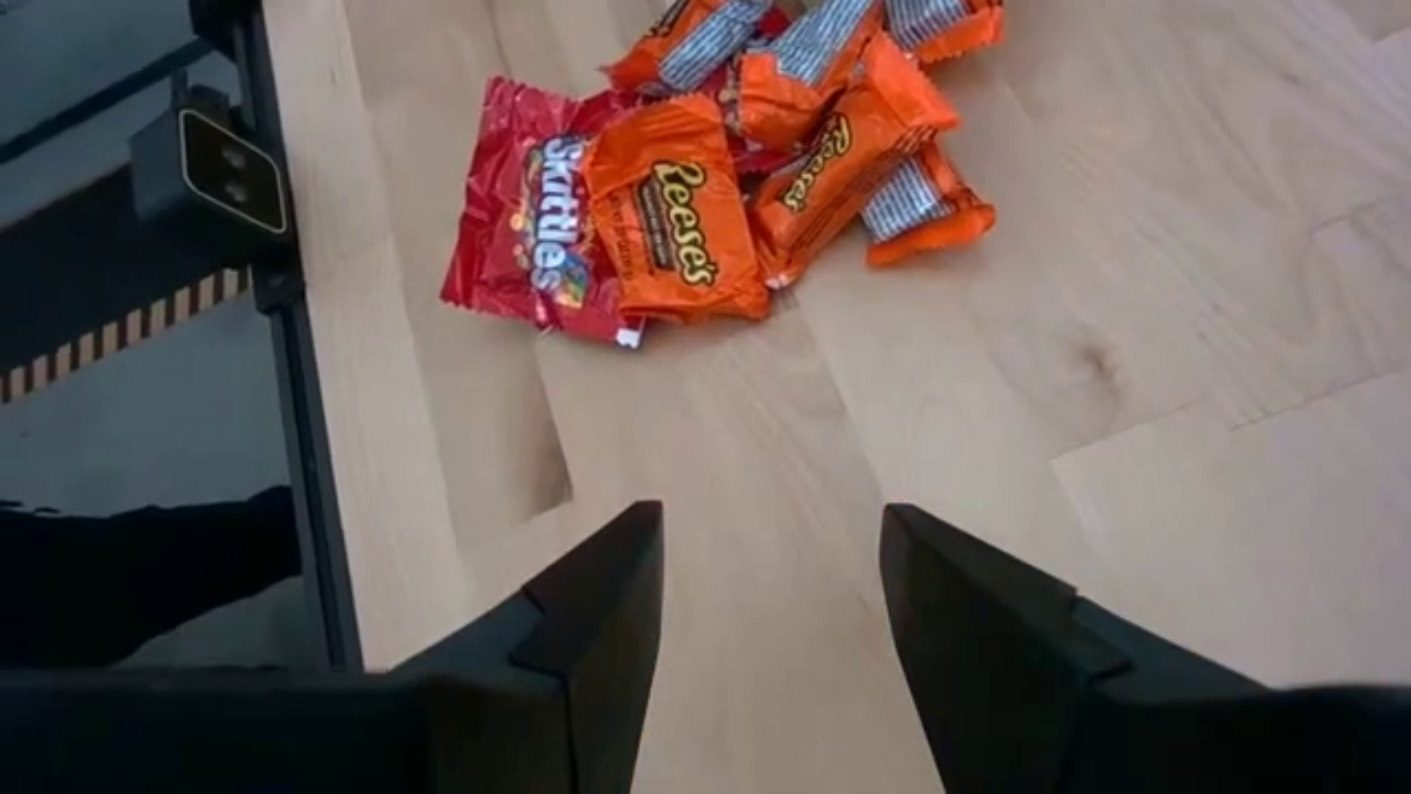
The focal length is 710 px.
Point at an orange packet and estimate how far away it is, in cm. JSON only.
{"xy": [922, 217], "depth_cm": 22.6}
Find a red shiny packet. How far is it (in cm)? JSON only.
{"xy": [532, 274], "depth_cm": 25.2}
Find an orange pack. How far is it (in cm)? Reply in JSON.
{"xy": [658, 173], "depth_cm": 24.2}
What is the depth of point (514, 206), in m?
0.251
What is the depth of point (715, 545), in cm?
23.1
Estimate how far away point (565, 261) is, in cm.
25.1
